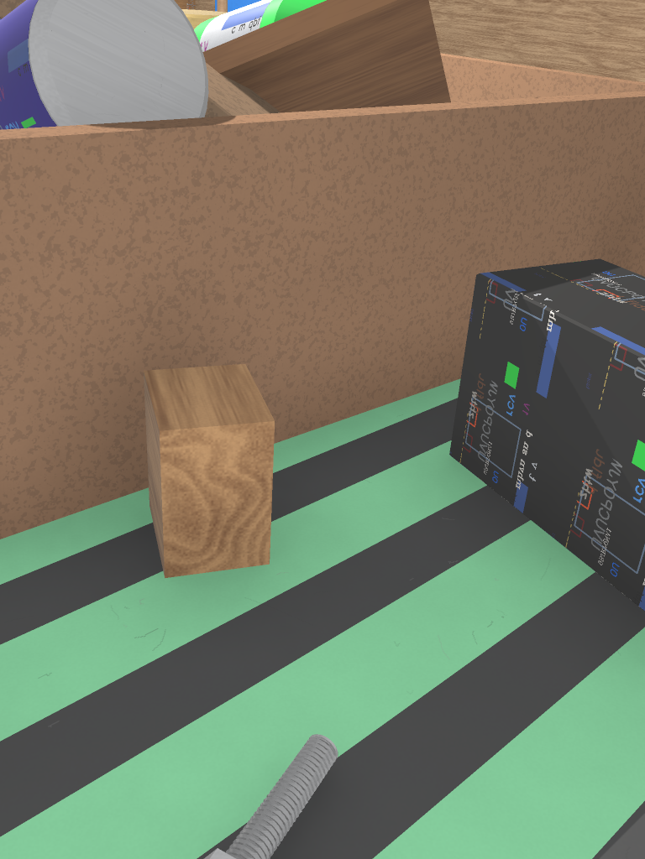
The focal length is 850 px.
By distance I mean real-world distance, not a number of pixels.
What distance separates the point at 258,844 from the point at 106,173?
17.8 cm

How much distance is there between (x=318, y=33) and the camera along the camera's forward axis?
1.305ft

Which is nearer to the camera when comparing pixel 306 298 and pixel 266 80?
pixel 306 298

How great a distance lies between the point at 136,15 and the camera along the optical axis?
283 millimetres

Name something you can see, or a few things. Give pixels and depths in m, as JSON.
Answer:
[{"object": "block", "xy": [209, 468], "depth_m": 0.242}]

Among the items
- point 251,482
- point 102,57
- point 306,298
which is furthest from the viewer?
point 306,298

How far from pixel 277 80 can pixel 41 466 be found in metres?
0.251

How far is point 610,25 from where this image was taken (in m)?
2.644

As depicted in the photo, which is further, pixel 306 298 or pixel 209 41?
pixel 209 41

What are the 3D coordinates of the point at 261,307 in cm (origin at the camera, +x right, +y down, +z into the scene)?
(-2.1, -4.3, 29.9)

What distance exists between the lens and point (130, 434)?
0.932 feet

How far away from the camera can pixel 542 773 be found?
20.0 cm

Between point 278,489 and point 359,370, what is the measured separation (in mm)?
71

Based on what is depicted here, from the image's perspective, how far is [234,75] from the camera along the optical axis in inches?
16.19

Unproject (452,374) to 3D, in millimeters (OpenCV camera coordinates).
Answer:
(60, -25, 390)

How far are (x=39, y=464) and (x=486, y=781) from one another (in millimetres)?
160

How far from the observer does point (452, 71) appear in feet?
1.776

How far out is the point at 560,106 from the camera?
14.32 inches
